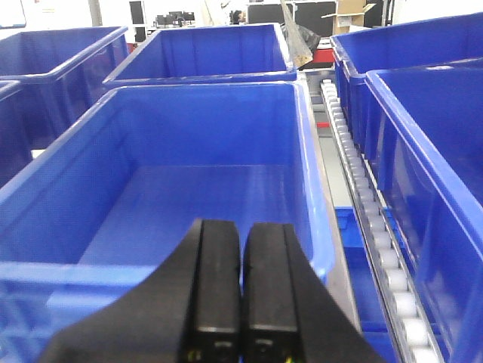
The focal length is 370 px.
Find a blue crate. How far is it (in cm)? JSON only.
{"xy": [235, 53], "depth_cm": 110.1}
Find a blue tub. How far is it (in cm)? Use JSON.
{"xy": [428, 160], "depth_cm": 38.7}
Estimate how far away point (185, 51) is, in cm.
110.6
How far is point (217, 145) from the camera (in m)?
0.689
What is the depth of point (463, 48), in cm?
94.2
